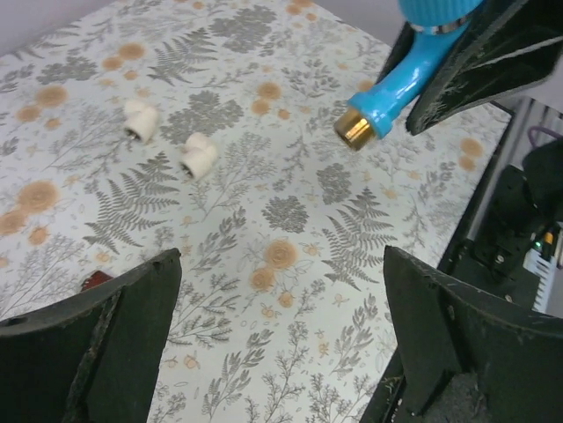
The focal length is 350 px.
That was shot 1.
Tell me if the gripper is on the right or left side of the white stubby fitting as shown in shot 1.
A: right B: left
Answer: A
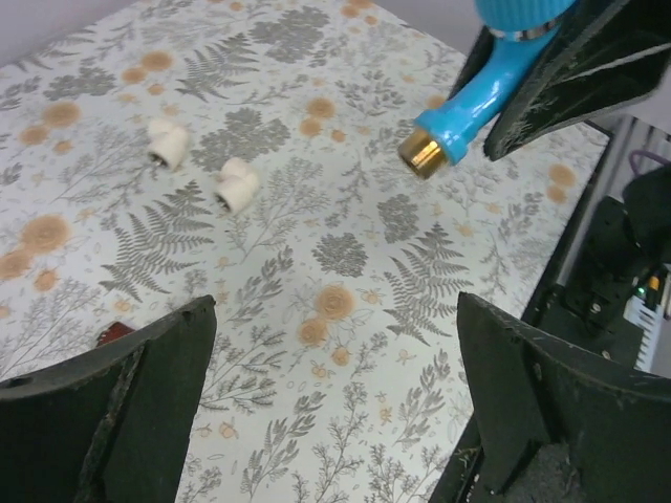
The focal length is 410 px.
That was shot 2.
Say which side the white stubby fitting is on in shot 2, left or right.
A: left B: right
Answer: A
